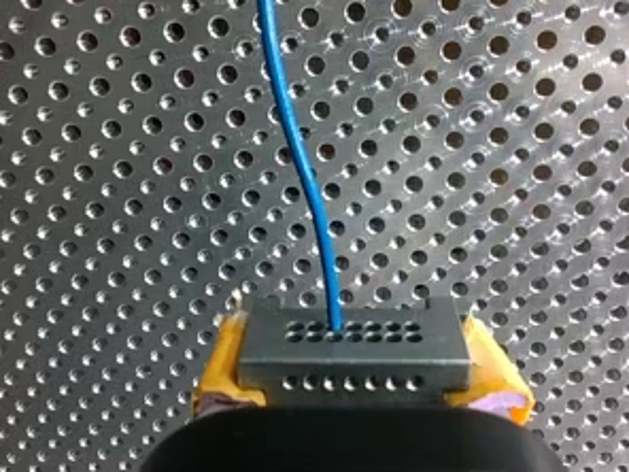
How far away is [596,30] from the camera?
0.890 feet

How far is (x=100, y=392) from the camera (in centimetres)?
38.1

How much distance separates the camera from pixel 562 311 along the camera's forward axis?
328mm

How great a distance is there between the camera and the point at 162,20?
0.29m

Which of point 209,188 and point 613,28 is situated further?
point 209,188

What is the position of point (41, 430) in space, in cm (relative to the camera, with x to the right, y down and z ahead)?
(-16.6, 11.8, 39.7)

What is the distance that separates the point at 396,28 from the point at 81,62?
0.14m

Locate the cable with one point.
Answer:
(302, 156)

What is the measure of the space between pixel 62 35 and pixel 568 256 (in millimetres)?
259

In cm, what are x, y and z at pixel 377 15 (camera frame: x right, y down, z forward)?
(2.7, -9.4, 27.6)

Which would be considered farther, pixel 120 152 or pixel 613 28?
pixel 120 152

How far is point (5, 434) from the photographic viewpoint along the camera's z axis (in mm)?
406

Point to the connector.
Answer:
(353, 343)

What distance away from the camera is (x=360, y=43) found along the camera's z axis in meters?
0.28

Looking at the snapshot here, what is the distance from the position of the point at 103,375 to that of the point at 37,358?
38 millimetres

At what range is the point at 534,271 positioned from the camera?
32.0 centimetres

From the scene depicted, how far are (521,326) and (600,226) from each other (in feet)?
0.22

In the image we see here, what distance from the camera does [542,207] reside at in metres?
0.31

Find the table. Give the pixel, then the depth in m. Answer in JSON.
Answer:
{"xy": [613, 188], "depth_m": 0.300}

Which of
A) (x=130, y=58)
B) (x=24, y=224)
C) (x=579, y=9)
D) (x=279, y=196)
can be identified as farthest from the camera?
(x=24, y=224)
